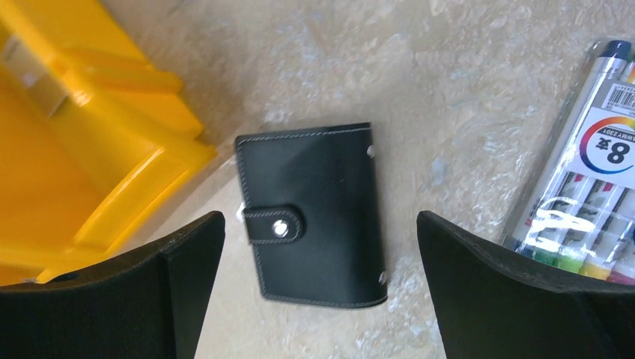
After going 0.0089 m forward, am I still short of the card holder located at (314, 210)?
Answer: Yes
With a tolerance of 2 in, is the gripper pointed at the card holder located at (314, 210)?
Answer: Yes
